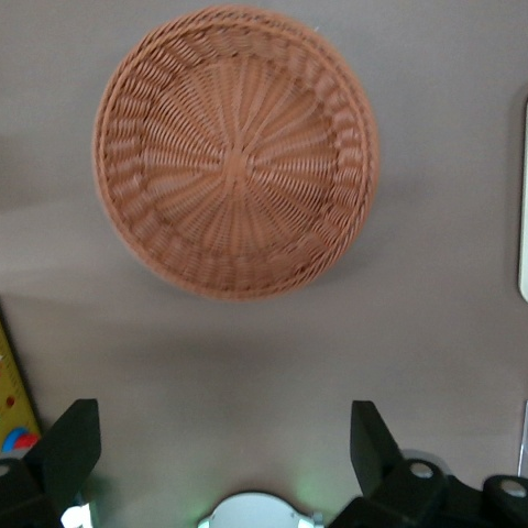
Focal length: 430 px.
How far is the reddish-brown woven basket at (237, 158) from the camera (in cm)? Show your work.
Real span ~ 29.1 cm
Opposite edges: (101, 198), (370, 108)
Span in the image = sqrt((370 - 101)**2 + (198 - 108)**2) = 284 px
Depth = focal length * real span / span in the image = 430 * 29.1 / 284 = 44.1 cm
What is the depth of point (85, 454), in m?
0.137
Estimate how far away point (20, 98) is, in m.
0.478
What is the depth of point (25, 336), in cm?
59.1
